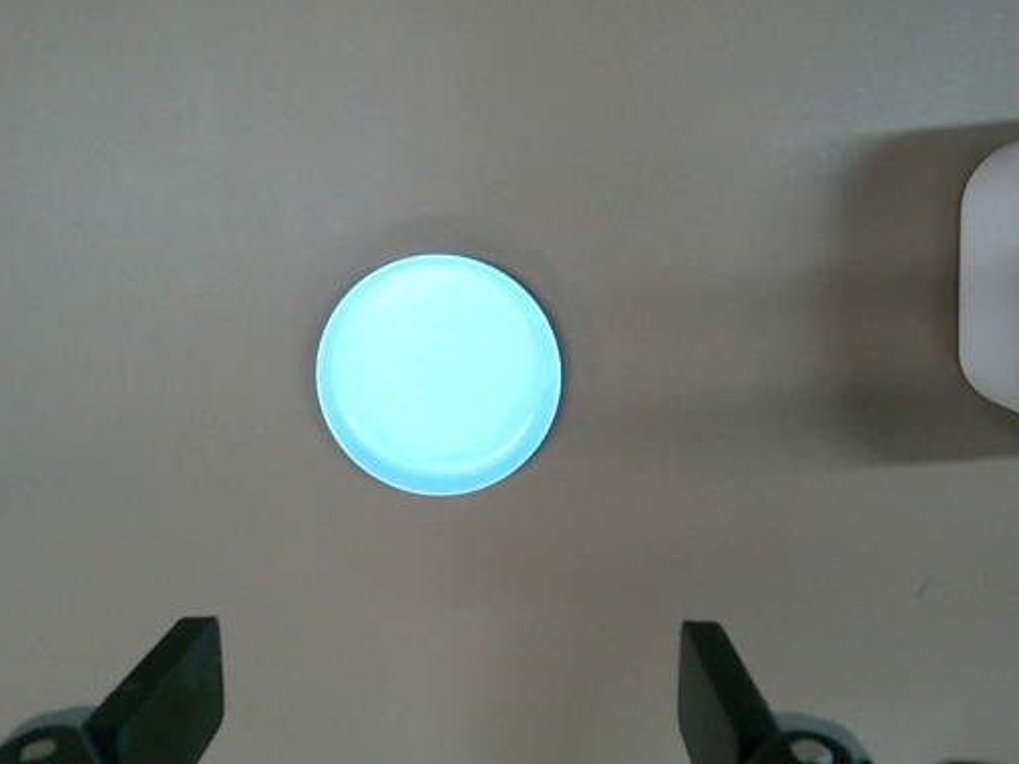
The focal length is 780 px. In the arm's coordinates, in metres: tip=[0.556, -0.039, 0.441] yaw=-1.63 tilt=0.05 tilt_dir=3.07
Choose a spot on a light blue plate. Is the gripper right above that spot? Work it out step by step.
Light blue plate: pixel (441, 376)
Going straight down, the gripper lands at: (486, 373)
Offset right in the picture ≈ -0.035 m
Offset up in the picture ≈ -0.002 m
Picture right, in the arm's axes = (cos(yaw), sin(yaw)) = (cos(-1.63), sin(-1.63)) = (-0.059, -0.998)
Picture up, in the arm's axes = (-sin(yaw), cos(yaw)) = (0.998, -0.059)
Move = offset right · picture right + offset up · picture up = -0.035 · (-0.059, -0.998) + (-0.002) · (0.998, -0.059) = (0.000, 0.035) m
New position = tip + move = (0.556, -0.039) + (0.000, 0.035) = (0.556, -0.004) m
Distance to move = √(0.000² + 0.035²) = 0.035 m
Lined up (within 0.02 m)? 0.035 ≥ 0.02, so no
